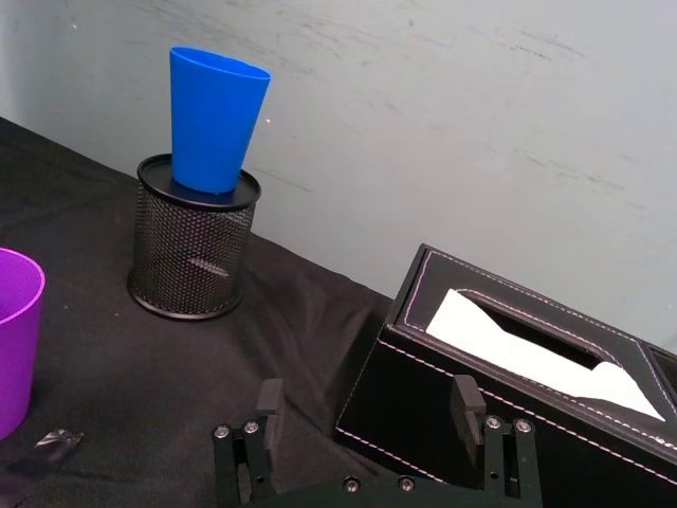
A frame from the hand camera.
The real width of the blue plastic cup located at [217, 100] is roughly 5cm.
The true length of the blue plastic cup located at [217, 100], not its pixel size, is 10cm.
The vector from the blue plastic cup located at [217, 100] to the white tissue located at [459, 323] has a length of 19cm.
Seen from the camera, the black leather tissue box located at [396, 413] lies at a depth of 24cm.
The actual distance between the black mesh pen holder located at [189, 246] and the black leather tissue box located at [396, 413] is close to 17cm.
